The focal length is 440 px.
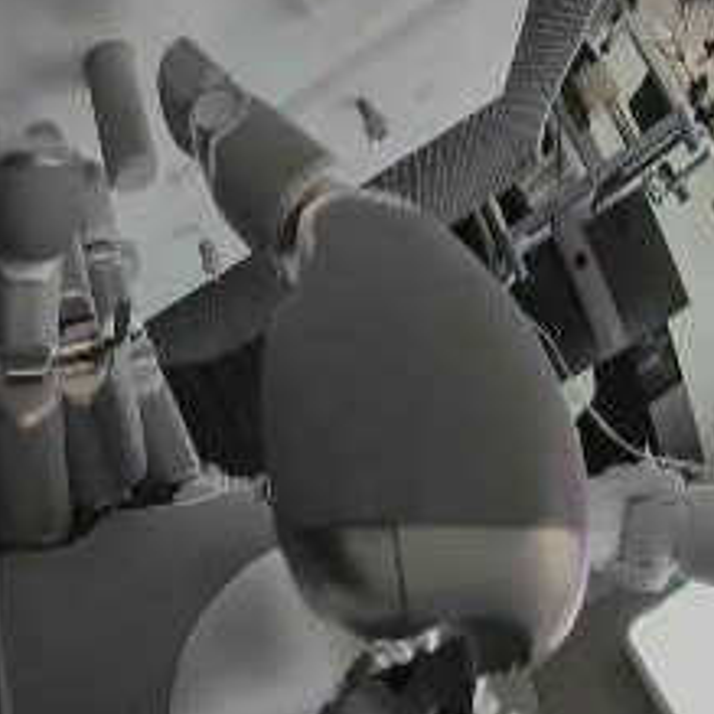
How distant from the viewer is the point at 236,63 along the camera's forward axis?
0.529 feet

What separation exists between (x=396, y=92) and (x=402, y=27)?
5.2cm

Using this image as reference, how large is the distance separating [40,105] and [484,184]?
61.0 centimetres

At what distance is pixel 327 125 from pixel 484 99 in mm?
173

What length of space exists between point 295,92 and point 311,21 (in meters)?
0.041

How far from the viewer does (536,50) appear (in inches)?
12.59

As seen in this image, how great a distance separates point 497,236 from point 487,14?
3.970 ft

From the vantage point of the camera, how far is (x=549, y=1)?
0.846 ft

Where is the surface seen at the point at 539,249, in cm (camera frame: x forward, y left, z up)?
(144.5, -62.7, 26.1)

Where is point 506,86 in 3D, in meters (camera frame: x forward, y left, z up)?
(0.352, -0.142, 0.179)

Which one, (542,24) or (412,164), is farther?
(412,164)

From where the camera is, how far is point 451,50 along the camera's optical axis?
0.237 m

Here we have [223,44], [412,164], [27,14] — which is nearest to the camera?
[27,14]

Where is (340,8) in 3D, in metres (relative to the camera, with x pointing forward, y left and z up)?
(0.163, 0.001, 0.118)

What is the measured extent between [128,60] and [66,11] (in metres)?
0.025

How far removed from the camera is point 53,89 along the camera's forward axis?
0.379 feet

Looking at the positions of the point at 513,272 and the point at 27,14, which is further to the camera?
the point at 513,272

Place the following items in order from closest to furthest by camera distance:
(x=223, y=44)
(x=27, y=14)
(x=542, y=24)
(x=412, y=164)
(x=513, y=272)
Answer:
(x=27, y=14), (x=223, y=44), (x=542, y=24), (x=412, y=164), (x=513, y=272)

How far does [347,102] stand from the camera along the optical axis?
0.231 meters

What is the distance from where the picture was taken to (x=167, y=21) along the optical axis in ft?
0.401

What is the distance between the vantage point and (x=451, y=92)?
0.962 ft

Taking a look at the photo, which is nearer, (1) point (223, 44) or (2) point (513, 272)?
(1) point (223, 44)

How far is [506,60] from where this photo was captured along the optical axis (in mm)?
297
